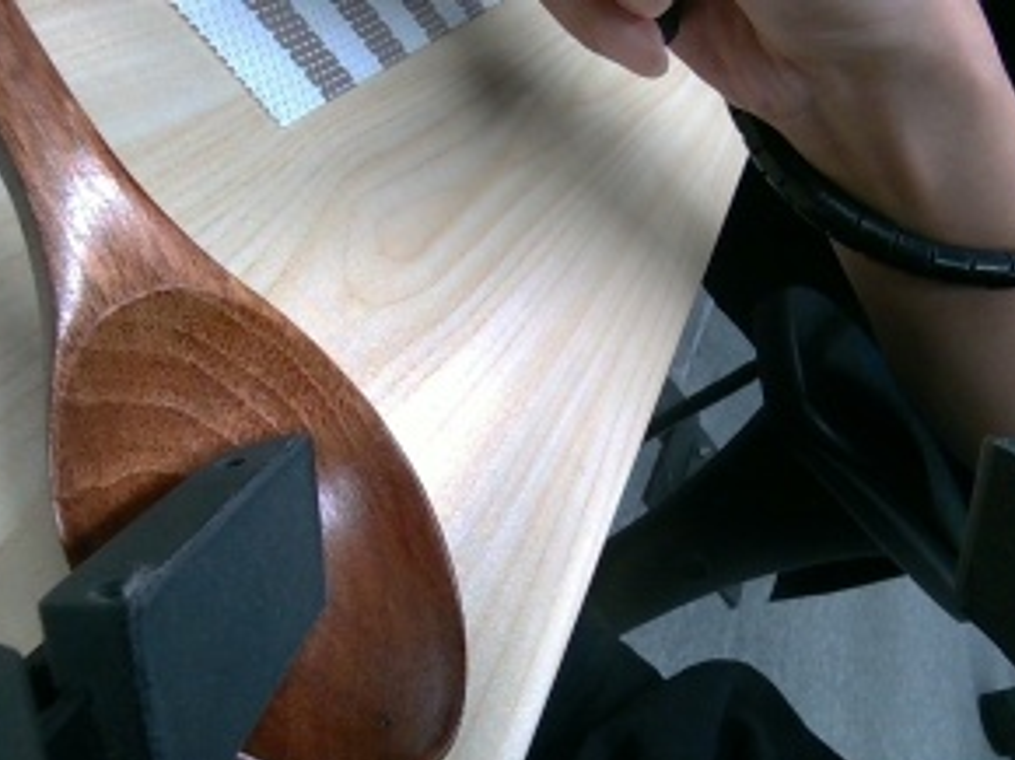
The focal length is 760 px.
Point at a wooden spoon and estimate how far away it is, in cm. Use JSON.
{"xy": [190, 376], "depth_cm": 8.0}
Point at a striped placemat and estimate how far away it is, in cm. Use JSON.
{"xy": [302, 47], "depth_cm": 14.1}
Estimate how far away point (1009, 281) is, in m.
0.214
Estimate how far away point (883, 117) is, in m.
0.188
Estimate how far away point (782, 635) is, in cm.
149.4
